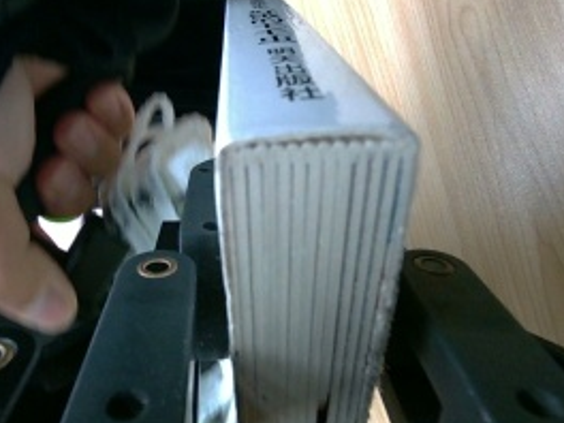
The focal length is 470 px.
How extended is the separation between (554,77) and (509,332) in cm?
13.9

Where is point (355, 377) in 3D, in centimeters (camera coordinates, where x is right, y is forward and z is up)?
(1.1, 7.1, -2.5)

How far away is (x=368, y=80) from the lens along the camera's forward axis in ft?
0.949

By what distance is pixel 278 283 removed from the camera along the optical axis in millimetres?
62

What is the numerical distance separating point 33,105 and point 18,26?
2.7 cm

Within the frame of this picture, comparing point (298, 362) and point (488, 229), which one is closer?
point (298, 362)

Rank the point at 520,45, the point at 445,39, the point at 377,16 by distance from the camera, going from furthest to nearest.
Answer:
the point at 377,16 > the point at 445,39 > the point at 520,45

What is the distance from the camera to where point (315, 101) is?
0.203ft

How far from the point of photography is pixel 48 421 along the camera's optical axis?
6.1 centimetres

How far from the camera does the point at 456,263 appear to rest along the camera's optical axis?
84 millimetres

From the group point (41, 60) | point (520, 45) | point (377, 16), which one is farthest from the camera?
point (377, 16)

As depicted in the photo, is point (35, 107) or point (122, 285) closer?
point (122, 285)

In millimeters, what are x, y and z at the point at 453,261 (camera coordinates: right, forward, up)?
(30, 85, -9)

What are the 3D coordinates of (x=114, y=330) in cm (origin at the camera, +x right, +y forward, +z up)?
(-2.3, 6.1, -1.6)

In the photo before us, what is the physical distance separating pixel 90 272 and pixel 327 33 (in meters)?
0.254

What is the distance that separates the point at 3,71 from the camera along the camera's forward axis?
0.128m

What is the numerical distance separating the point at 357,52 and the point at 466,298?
256 millimetres

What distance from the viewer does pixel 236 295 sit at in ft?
0.206

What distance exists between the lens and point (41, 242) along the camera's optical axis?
163mm

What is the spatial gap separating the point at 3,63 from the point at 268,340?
4.57 inches

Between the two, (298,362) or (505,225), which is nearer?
(298,362)

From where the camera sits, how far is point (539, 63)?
0.176 meters

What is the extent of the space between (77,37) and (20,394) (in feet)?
0.416
